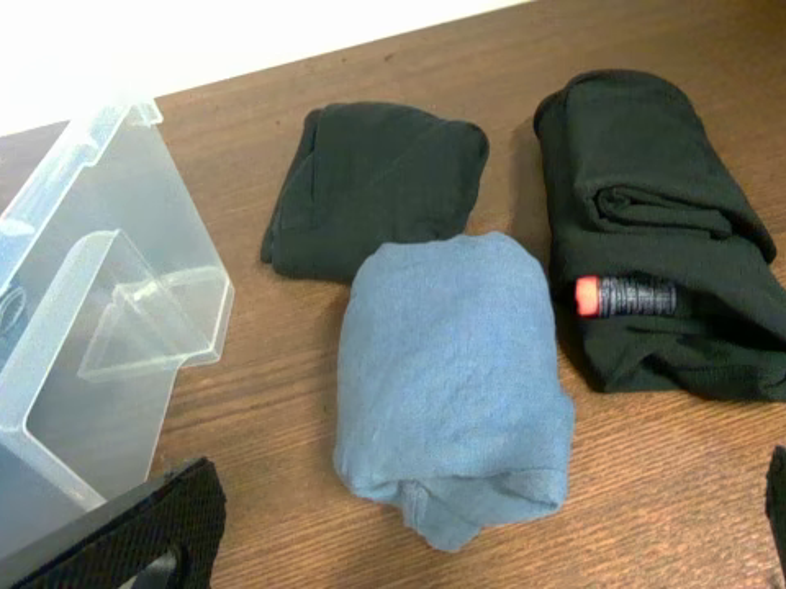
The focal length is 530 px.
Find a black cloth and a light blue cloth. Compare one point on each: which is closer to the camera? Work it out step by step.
Black cloth: pixel (654, 218), depth ≈ 25.8 cm
Light blue cloth: pixel (454, 422), depth ≈ 18.4 cm
Comparison: 18.4 < 25.8
Closer: light blue cloth
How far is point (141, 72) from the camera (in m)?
0.52
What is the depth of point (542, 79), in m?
0.47
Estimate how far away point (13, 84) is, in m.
0.49
